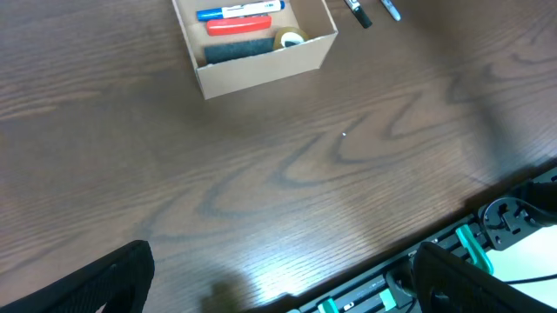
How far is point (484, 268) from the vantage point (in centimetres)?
39.9

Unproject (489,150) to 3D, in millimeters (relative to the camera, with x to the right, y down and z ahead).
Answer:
(357, -11, 478)

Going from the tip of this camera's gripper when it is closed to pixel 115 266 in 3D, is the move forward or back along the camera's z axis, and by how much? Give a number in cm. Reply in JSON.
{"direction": "back", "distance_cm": 2.0}

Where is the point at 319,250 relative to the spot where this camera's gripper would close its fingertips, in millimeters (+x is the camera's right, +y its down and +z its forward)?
(58, 102, 314)

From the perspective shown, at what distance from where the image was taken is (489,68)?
20.08 inches

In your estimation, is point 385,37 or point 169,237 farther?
point 385,37

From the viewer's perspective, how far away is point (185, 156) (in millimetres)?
411

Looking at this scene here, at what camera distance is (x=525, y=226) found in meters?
0.43

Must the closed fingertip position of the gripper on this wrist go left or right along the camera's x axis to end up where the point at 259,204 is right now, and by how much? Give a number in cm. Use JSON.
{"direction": "left", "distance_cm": 2.9}

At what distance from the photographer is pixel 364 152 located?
448 mm

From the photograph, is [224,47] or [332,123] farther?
[332,123]

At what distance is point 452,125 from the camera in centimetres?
47.8

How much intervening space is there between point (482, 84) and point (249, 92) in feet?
1.36

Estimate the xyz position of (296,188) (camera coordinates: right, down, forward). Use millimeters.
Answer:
(24, 47, 423)

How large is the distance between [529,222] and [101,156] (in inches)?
25.32

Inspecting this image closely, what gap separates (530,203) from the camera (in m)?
0.43

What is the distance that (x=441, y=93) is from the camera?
0.49m

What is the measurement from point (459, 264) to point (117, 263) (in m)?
0.09

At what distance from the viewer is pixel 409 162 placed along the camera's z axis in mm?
455

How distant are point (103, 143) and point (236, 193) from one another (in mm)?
203

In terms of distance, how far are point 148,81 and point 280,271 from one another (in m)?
0.34

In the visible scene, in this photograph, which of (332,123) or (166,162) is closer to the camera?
(166,162)

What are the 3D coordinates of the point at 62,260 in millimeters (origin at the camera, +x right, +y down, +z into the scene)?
(-286, 136, 366)

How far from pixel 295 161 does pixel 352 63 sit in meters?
0.20

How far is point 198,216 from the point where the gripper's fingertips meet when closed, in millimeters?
327
